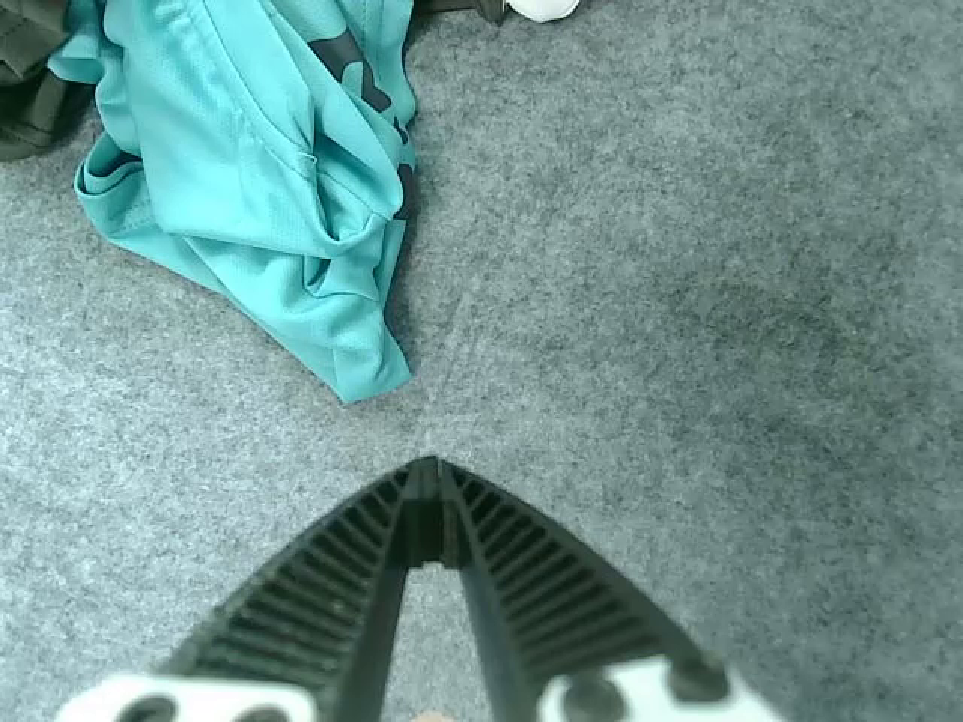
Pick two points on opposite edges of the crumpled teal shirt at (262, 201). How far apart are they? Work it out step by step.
Physical size ≈ 12.1 cm
Edges: (82, 201), (407, 201)
Size in pixels = 407 - 82 = 325 px
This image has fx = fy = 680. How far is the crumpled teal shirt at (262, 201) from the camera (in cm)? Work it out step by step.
Distance from the camera = focal length · physical size / size in pixels = 680 · 12.1 / 325 = 25.3 cm
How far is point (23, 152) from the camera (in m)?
0.27
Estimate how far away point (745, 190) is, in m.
0.27
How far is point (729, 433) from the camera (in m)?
0.27
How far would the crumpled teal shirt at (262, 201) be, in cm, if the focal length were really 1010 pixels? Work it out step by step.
Distance from the camera = focal length · physical size / size in pixels = 1010 · 12.1 / 325 = 37.6 cm
